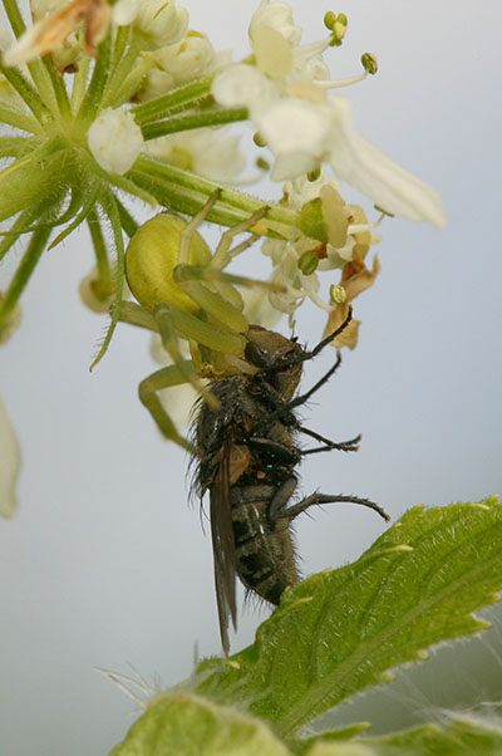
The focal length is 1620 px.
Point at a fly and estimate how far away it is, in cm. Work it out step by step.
Pixel: (259, 470)
Opposite edges: (226, 653), (274, 334)
Size in pixels = sqrt((274 - 226)^2 + (653 - 334)^2) = 323 px
True size: about 1.3 cm
Distance = focal length * true size / size in pixels = 1620 * 1.3 / 323 = 6.5 cm
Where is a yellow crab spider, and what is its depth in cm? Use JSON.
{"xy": [188, 303], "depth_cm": 6.3}
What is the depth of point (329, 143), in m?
0.05
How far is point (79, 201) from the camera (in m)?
0.06
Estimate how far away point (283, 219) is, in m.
0.06
